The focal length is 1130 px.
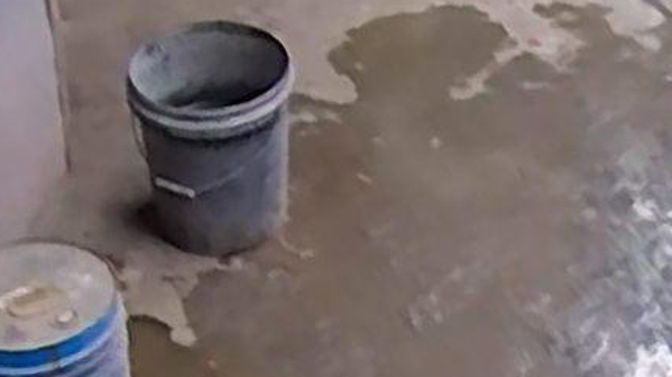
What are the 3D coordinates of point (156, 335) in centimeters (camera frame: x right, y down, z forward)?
(-34.1, 28.0, 213.8)

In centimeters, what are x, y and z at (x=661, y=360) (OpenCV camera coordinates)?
(60.0, 31.7, 208.3)

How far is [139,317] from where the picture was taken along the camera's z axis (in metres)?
2.138

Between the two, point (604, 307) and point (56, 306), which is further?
point (604, 307)

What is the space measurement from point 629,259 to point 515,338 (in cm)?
37.4

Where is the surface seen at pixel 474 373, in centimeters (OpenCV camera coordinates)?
(25.6, 34.0, 207.8)

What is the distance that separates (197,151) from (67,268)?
0.417 meters

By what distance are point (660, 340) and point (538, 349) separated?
0.273m

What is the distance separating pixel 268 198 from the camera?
7.093 feet

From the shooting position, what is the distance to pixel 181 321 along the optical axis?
7.057 ft

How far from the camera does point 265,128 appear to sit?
200.3 cm

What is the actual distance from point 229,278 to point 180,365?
0.667ft

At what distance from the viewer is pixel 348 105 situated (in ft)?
8.570

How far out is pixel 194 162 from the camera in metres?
2.106

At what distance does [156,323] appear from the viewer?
2.137m

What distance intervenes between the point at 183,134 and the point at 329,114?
0.616m

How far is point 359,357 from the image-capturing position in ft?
6.909

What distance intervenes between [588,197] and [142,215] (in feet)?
3.123

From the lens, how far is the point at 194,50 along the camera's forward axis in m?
2.148
